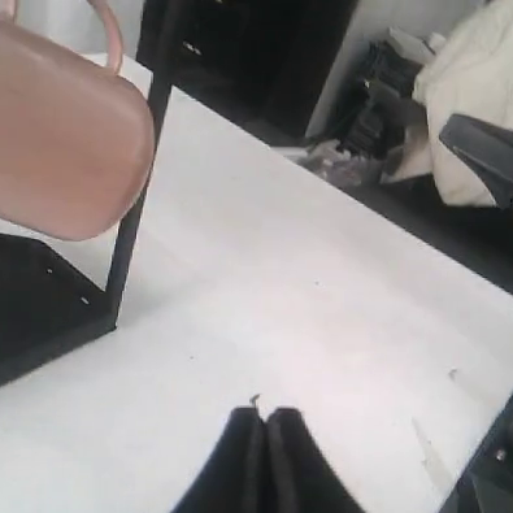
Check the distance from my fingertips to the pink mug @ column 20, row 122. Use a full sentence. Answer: Measured from the fingertips, the pink mug @ column 20, row 122 is 18.4 cm away.
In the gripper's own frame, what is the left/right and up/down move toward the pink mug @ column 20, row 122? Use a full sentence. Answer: The alignment correction needed for the pink mug @ column 20, row 122 in the gripper's frame is 9.4 cm left and 4.3 cm up.
